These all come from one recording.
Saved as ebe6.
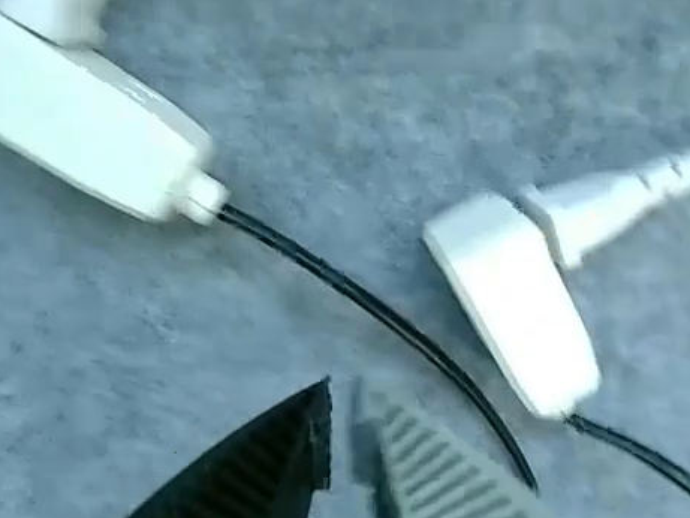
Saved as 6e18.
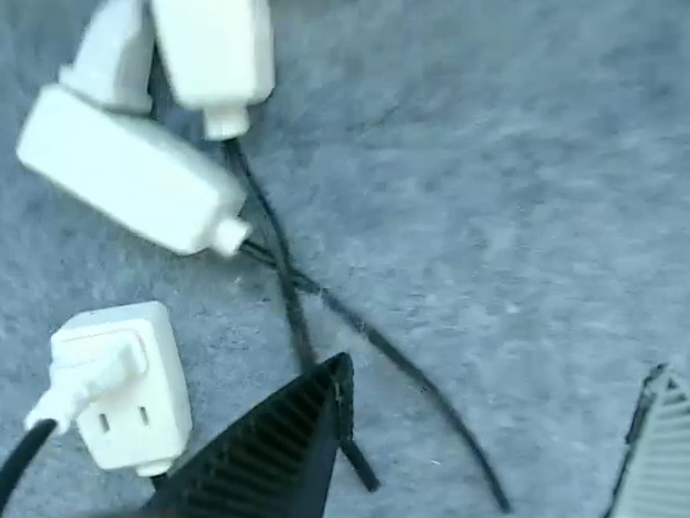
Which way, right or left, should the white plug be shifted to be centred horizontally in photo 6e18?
right

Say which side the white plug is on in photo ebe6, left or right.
right

